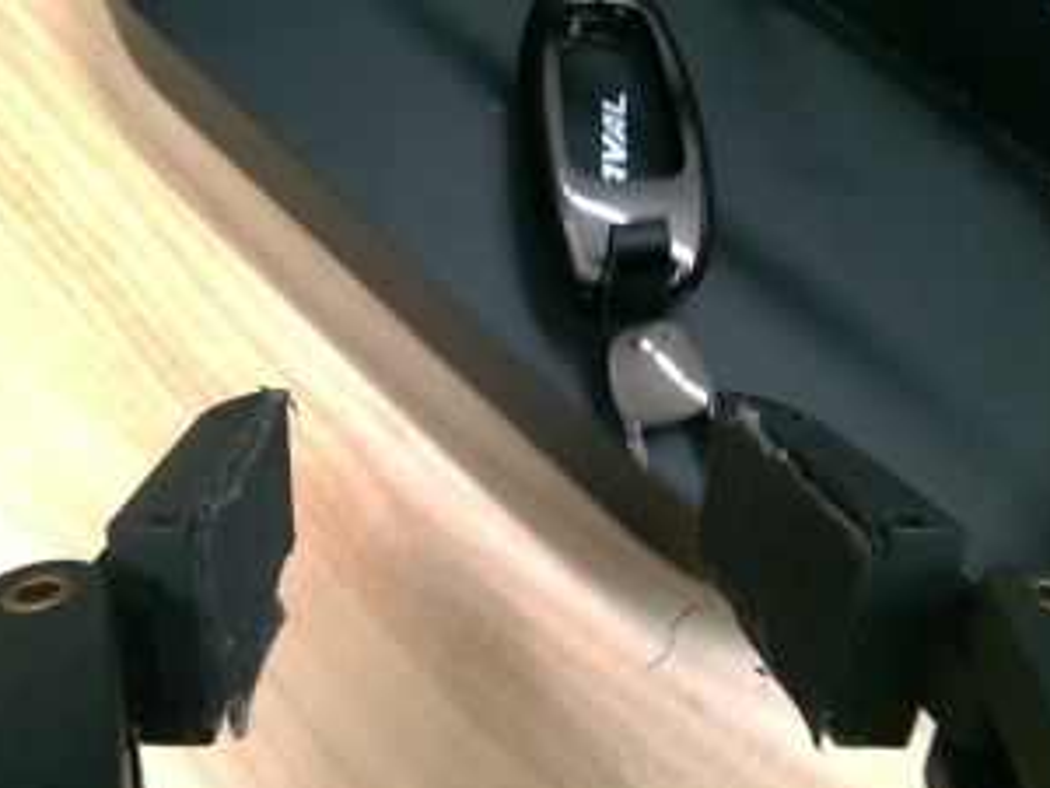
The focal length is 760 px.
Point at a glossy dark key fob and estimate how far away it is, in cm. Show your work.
Pixel: (610, 117)
Endpoints: (521, 152), (703, 138)
Size in pixels = sqrt((703 - 521)^2 + (152 - 138)^2) = 183 px
Physical size ≈ 4.3 cm
Distance from the camera = focal length * physical size / size in pixels = 760 * 4.3 / 183 = 17.9 cm
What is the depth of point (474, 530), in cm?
15.6
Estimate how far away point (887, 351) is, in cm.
17.2
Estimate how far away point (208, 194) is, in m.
0.181
